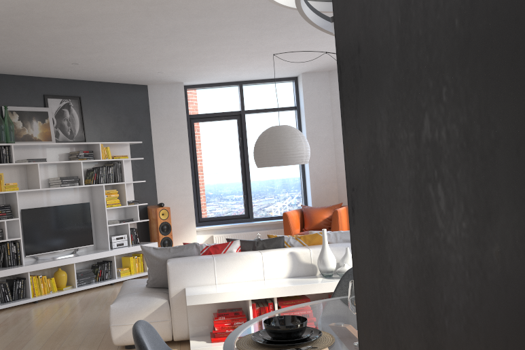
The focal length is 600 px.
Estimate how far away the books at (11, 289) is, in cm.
761.2
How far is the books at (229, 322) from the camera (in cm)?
495.6
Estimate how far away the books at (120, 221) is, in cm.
908.1
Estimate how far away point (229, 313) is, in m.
4.92
